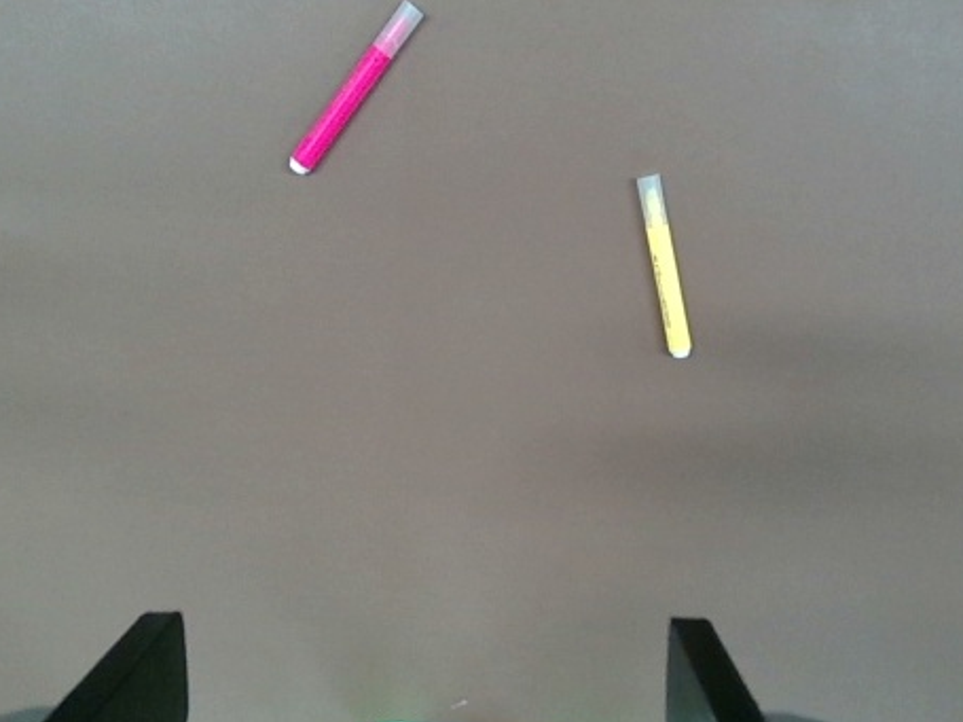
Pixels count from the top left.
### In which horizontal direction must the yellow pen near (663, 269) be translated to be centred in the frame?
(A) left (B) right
(A) left

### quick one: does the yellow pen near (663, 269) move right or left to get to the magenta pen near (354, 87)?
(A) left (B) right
(A) left

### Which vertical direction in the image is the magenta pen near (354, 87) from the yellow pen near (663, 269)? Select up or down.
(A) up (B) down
(A) up

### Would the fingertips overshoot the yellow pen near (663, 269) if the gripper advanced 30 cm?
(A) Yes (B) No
(B) No

